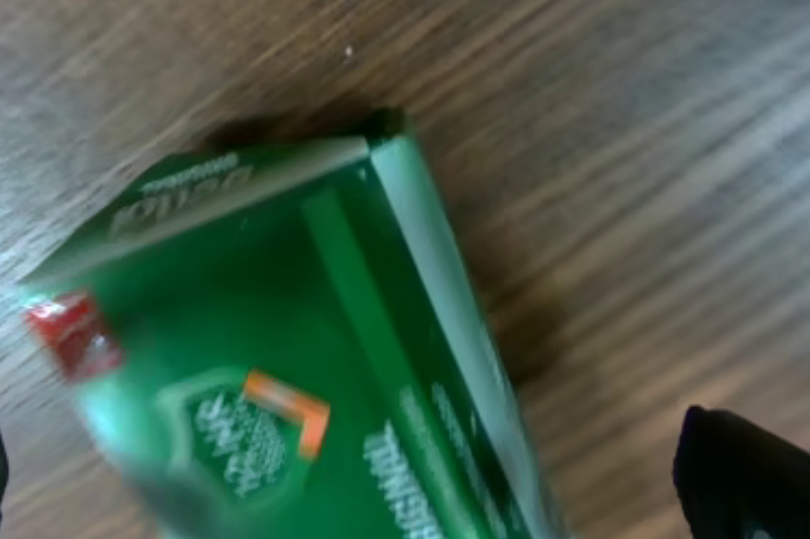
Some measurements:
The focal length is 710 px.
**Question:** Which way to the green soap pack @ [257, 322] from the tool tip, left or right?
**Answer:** To bring the tool in line with the green soap pack @ [257, 322], nudge it left.

